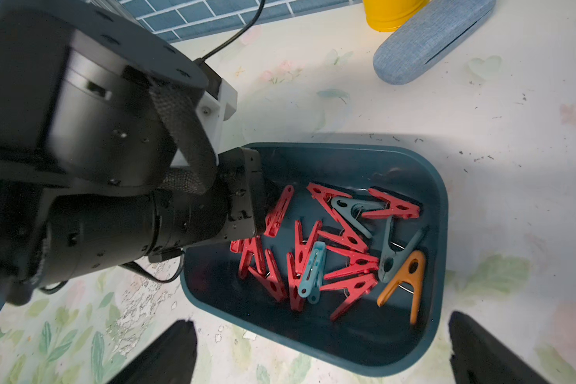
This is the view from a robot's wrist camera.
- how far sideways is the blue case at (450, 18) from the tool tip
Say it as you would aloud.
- One hundred fifty-eight millimetres to the right
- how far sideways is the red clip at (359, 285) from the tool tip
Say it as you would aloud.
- Forty-two millimetres to the right
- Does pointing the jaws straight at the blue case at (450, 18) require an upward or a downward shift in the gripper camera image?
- Up
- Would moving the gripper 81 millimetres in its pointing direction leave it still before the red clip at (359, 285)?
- Yes
